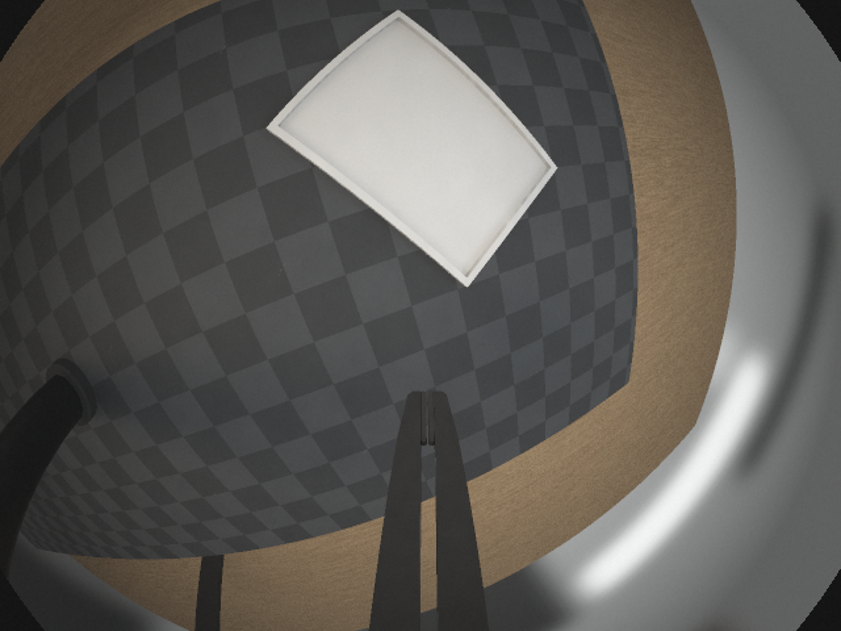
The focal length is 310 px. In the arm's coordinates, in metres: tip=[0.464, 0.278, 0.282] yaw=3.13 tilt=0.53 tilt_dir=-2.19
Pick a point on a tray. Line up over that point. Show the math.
Tray: pixel (419, 143)
Spot straight below the gripper: (361, 284)
Error right in the image: about 0.061 m
Error up in the image: about 0.134 m
Image right, in the arm's axes = (cos(yaw), sin(yaw)) = (cos(3.13), sin(3.13)) = (-1.000, 0.012)
Image up, in the arm's axes = (-sin(yaw), cos(yaw)) = (-0.012, -1.000)
Move = error right * image right + error up * image up = 0.061 * (-1.000, 0.012) + 0.134 * (-0.012, -1.000) = (-0.063, -0.133) m
Goal = tip + move = (0.464, 0.278) + (-0.063, -0.133) = (0.401, 0.145) m
Length of the move = sqrt((-0.063)^2 + (-0.133)^2) = 0.147 m
Lined up before the move (within 0.02 m)? 0.147 >= 0.02, so no
